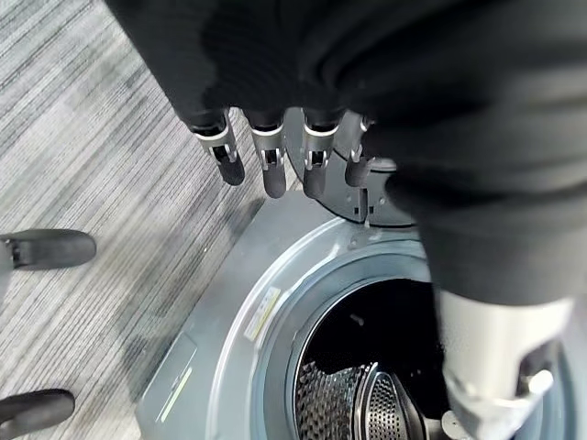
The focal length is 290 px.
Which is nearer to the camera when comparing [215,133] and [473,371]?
[473,371]

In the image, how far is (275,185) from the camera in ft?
0.592

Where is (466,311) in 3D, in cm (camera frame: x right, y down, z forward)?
(4.2, 1.9, 7.3)

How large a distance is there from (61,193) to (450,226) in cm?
56.0

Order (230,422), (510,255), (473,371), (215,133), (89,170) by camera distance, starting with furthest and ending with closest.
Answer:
(89,170) → (230,422) → (215,133) → (473,371) → (510,255)

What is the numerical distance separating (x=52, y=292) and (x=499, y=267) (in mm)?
577

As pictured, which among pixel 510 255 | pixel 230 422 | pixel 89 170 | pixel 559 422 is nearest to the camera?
pixel 510 255

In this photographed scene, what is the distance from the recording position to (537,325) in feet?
0.218

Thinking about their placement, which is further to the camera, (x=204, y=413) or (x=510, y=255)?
(x=204, y=413)

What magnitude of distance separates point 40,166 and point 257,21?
540mm

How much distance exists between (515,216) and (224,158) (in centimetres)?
12.6

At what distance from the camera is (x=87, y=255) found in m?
0.461

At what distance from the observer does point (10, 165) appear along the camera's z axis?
41.1cm

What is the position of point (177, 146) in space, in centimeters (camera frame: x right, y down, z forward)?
(-23.0, -17.0, 53.7)

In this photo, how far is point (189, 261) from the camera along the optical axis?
1.836ft

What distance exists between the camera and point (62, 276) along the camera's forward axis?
45.0 centimetres

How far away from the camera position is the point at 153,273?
523 millimetres

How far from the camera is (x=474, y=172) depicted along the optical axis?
5.2cm

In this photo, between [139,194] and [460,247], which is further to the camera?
[139,194]

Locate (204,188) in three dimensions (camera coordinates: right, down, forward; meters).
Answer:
(-0.190, -0.097, 0.572)

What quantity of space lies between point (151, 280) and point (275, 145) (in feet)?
1.557

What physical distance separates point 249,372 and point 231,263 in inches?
8.13

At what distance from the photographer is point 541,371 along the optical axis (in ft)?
0.253
